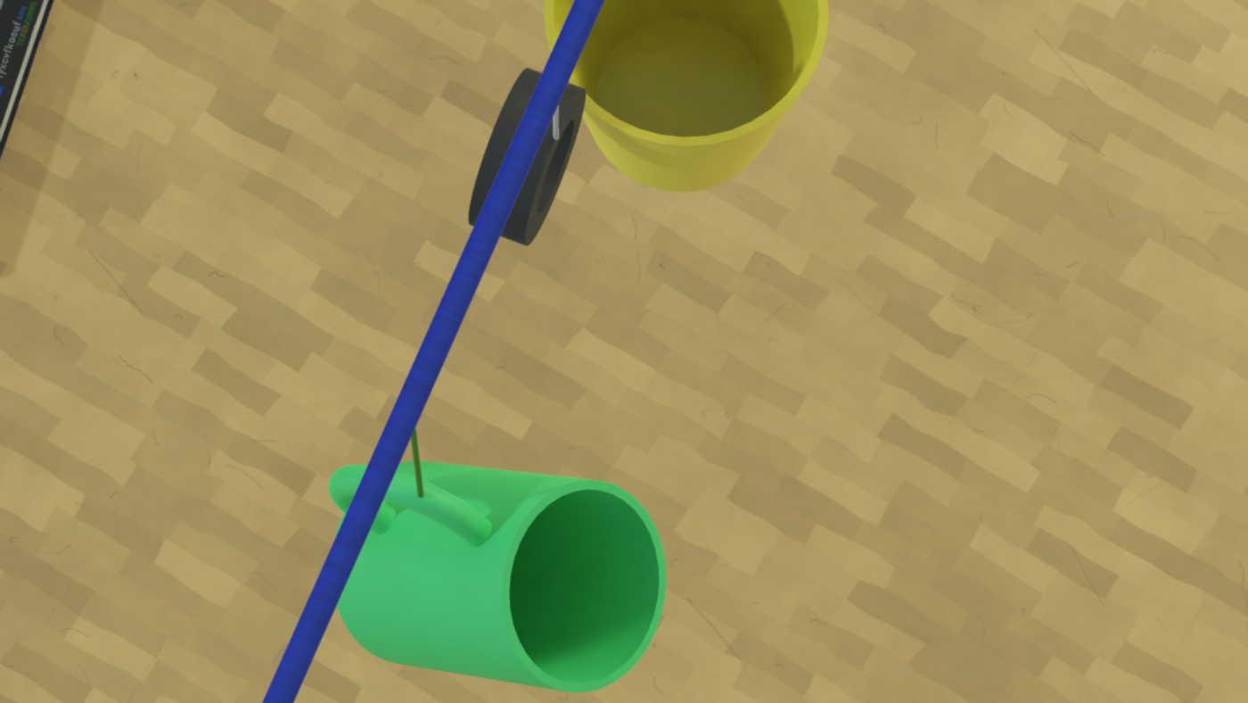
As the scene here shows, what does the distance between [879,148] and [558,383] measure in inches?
6.34

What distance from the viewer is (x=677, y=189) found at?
1582 mm

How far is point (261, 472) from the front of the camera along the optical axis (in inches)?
72.85

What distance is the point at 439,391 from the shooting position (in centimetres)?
186.1

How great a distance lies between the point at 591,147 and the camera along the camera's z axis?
1.891 metres

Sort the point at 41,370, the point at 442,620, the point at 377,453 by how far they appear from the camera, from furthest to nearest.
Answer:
1. the point at 41,370
2. the point at 442,620
3. the point at 377,453

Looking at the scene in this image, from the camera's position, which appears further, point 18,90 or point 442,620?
point 18,90

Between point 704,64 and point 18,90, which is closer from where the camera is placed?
point 704,64

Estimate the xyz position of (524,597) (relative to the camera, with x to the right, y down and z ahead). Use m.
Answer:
(-0.033, 0.081, 1.567)

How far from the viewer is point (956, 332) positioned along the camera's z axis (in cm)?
187.0

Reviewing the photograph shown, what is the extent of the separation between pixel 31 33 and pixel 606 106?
37.4cm

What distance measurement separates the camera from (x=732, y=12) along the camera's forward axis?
158.8 centimetres

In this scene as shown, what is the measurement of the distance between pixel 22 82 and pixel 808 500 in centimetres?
35.7

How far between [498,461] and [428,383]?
47.4cm

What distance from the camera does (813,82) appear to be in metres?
1.900

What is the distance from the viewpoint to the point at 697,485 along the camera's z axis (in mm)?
1850

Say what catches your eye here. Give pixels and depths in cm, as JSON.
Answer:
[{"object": "mug", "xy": [463, 566], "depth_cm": 149.2}]

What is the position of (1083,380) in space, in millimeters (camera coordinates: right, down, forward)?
(181, 11, 1864)
